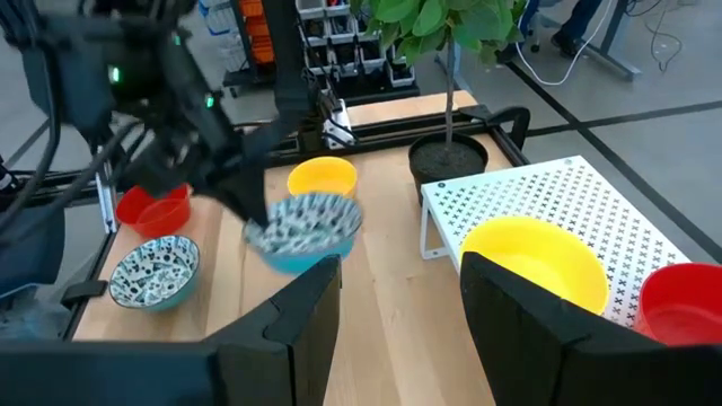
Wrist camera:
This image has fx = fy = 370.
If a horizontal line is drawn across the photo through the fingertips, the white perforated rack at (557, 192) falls above it.
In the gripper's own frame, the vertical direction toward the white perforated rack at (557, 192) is down.
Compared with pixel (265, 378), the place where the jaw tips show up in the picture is higher.
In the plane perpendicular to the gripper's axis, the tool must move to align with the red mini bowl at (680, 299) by 263mm right and 129mm down.
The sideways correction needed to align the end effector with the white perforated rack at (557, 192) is 221mm right.
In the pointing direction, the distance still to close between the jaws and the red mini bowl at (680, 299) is 168mm.
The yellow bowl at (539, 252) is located 295mm from the end effector's fingertips.
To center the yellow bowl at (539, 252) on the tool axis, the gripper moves 161mm right and 111mm down.
